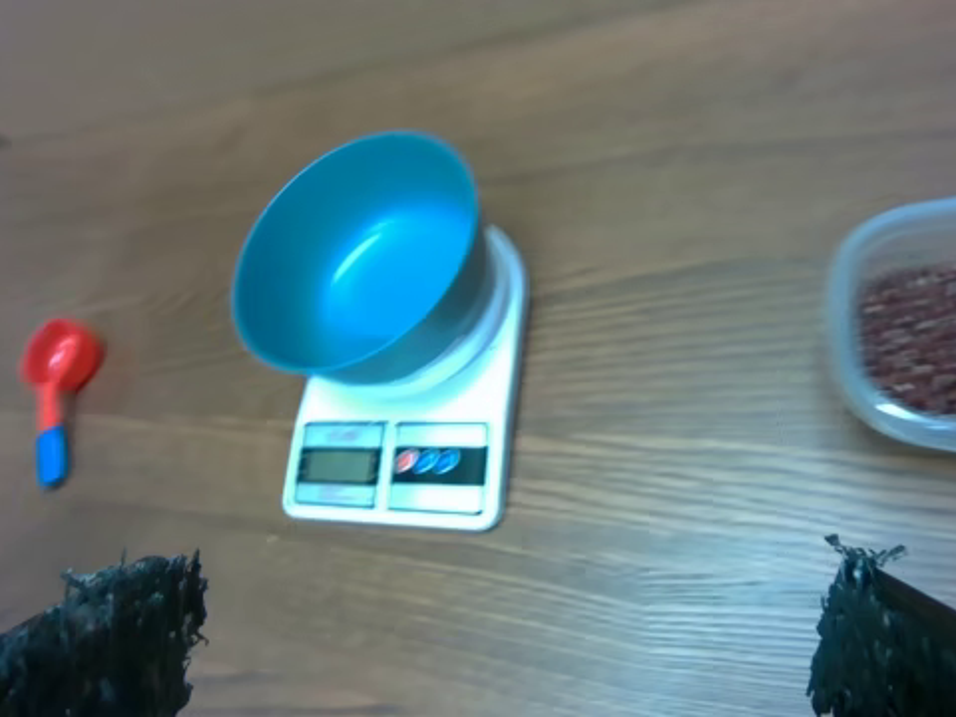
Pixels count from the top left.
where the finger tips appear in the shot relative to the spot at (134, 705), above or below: Above
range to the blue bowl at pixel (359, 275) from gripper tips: 0.39 m
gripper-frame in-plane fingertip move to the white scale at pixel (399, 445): 0.08 m left, 0.15 m down
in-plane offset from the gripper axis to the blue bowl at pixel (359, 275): 0.11 m left, 0.07 m down
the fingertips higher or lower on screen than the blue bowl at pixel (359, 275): Lower
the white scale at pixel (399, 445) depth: 0.41 m
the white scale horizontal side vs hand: Left
